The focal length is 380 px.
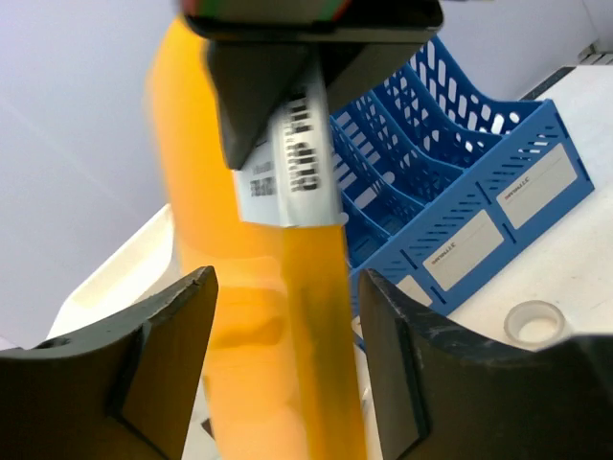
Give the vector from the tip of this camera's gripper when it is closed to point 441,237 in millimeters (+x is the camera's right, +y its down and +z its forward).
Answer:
(154, -13, 245)

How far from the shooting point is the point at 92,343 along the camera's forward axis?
0.074 m

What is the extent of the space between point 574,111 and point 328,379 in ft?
2.009

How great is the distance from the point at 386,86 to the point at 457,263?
28.3 cm

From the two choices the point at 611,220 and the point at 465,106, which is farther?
the point at 465,106

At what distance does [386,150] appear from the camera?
0.593 m

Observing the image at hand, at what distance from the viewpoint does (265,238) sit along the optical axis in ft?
0.455

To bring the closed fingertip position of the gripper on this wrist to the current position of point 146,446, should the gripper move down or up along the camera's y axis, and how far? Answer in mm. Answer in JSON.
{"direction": "down", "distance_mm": 31}

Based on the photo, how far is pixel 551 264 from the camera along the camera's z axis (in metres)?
0.387

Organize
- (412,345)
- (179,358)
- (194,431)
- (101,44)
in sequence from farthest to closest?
(101,44) > (194,431) > (179,358) > (412,345)

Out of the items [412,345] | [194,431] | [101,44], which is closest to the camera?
[412,345]

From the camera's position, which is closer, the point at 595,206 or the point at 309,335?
the point at 309,335

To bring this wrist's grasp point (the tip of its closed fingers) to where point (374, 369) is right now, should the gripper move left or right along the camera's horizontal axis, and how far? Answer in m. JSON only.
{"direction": "right", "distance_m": 0.028}

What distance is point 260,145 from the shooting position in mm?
115

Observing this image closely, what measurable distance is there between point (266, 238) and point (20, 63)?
0.670 metres

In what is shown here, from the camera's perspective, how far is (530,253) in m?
0.414

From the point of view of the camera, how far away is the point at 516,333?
34.7 cm

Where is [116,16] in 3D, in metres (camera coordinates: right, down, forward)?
(-0.280, -0.331, 0.568)

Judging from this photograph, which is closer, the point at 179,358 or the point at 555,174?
the point at 179,358

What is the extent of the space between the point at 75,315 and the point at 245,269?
1.848ft

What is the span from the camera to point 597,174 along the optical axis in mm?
426

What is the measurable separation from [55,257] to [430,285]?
2.225 ft

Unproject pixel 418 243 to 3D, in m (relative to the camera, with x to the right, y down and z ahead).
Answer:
(0.124, 0.011, 0.391)

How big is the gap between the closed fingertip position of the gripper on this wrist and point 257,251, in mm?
15

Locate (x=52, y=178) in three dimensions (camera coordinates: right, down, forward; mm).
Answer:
(-433, -96, 653)

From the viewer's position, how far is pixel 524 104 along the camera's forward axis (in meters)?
0.401

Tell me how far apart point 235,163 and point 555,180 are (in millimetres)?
402
